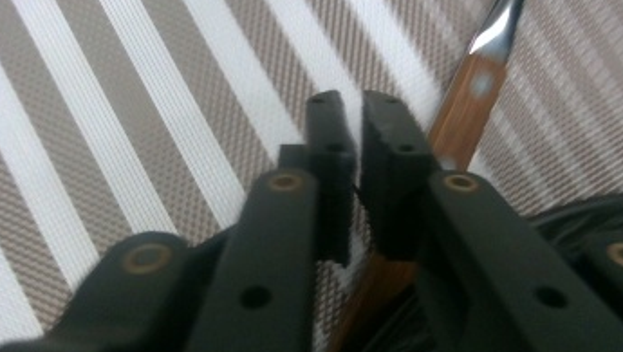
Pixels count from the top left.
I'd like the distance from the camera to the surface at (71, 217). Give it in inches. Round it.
Roughly 5 inches from the viewpoint.
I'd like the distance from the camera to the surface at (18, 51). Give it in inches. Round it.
Roughly 5 inches from the viewpoint.
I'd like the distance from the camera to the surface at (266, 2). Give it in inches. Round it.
Roughly 5 inches from the viewpoint.
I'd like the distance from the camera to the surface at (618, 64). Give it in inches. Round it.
Roughly 5 inches from the viewpoint.
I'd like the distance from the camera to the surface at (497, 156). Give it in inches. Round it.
Roughly 5 inches from the viewpoint.
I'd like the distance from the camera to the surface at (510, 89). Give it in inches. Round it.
Roughly 5 inches from the viewpoint.
